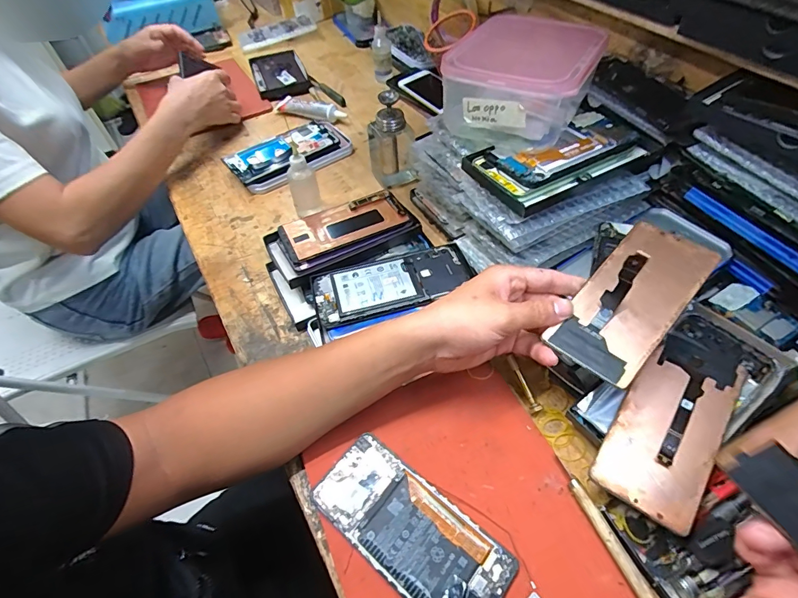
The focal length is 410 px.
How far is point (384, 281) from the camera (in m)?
0.440
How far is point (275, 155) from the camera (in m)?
0.620
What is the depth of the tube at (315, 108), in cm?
70.9
